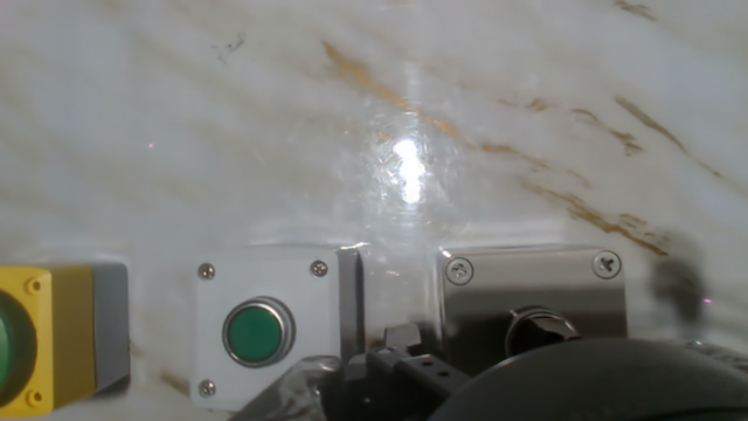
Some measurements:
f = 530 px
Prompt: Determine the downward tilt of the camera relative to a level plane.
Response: 84°.

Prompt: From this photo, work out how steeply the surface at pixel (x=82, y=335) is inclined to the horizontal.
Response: 89°.

